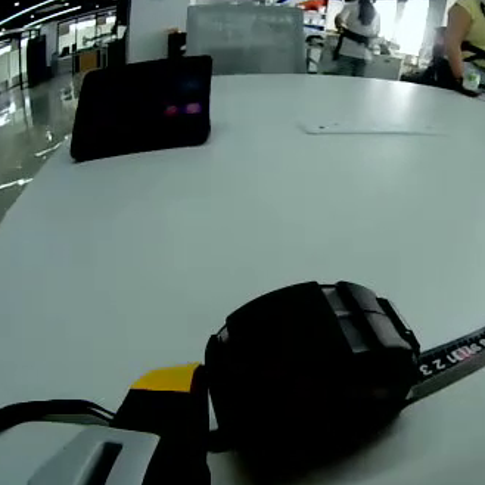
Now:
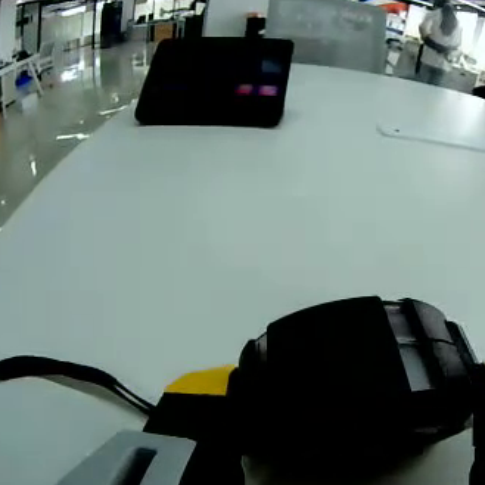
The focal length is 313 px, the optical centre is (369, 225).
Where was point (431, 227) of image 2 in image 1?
[364, 215]
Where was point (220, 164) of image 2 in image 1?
[157, 188]
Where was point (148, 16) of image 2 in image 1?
[71, 47]
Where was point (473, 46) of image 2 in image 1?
[395, 31]
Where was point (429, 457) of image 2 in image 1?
[396, 429]
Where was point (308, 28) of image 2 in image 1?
[229, 37]
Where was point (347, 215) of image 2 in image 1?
[282, 217]
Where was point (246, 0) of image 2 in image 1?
[166, 17]
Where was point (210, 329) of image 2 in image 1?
[173, 345]
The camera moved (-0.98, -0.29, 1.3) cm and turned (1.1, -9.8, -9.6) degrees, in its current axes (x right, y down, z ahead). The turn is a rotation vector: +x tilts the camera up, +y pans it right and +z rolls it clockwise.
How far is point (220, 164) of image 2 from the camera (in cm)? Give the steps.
In image 1: (157, 188)
Lens distortion: too large to triangulate
Depth ≈ 30.8 cm
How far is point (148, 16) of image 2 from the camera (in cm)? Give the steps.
In image 1: (71, 47)
Lens distortion: too large to triangulate
Depth ≈ 354.2 cm
